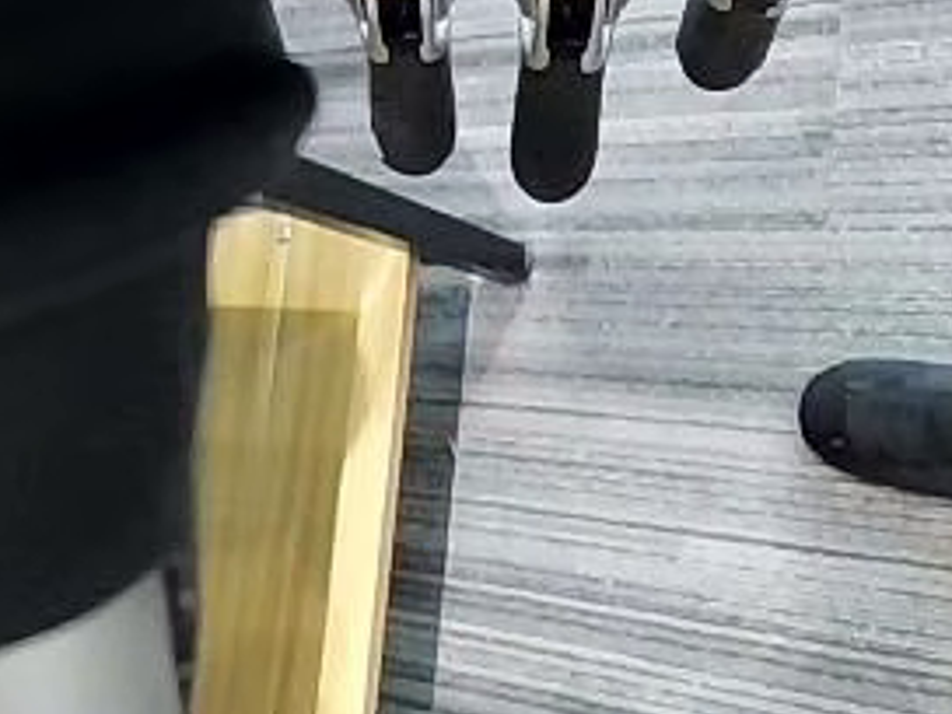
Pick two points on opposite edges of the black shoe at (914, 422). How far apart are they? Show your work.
Real size ~ 6.2 cm
Edge pixels: (907, 487), (922, 362)
Size in pixels = sqrt((922 - 907)**2 + (487 - 362)**2) = 126 px
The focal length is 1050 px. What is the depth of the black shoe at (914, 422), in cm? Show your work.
Depth = focal length * real size / size in pixels = 1050 * 6.2 / 126 = 51.7 cm
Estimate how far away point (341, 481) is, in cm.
57.5
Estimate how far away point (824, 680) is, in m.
0.539
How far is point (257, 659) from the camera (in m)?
0.572
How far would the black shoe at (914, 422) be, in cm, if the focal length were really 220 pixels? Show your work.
Depth = focal length * real size / size in pixels = 220 * 6.2 / 126 = 10.8 cm
